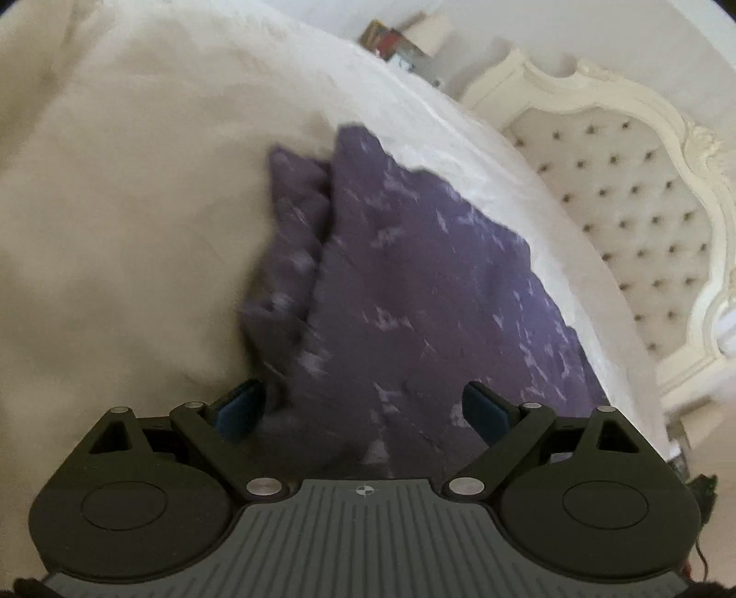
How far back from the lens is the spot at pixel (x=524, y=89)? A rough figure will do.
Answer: Along the camera's viewing axis, the spot at pixel (x=524, y=89) is 1169 millimetres out.
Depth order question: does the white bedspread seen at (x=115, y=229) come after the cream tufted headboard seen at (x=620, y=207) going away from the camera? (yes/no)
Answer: No.
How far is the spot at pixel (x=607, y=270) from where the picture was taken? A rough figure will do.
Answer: Measured from the camera, the spot at pixel (x=607, y=270) is 1130 millimetres away.
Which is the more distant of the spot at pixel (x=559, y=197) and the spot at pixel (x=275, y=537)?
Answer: Ranking the spot at pixel (x=559, y=197) and the spot at pixel (x=275, y=537) by depth, the farther comes out as the spot at pixel (x=559, y=197).
